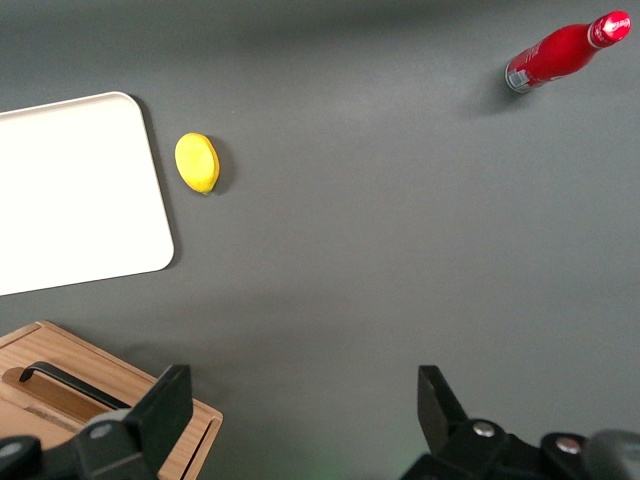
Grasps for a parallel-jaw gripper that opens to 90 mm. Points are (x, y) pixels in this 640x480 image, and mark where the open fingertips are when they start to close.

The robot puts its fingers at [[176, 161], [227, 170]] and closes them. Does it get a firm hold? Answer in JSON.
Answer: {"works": true}

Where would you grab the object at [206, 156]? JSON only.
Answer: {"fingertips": [[174, 163], [230, 161]]}

